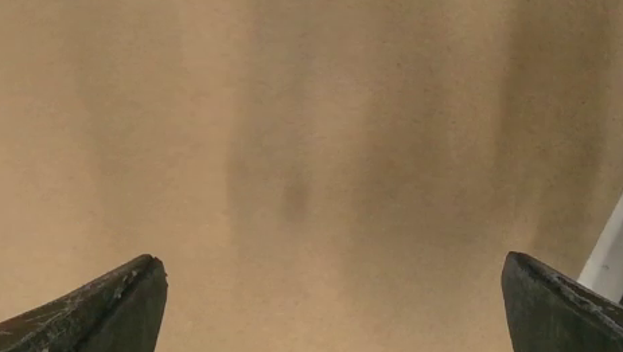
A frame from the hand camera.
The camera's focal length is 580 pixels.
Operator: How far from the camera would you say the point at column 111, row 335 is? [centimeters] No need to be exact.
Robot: About 11 cm.
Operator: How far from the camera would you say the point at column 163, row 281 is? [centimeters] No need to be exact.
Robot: About 15 cm.
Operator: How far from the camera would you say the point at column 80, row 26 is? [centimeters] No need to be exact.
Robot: About 19 cm.
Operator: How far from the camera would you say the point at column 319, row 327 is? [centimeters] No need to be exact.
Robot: About 19 cm.
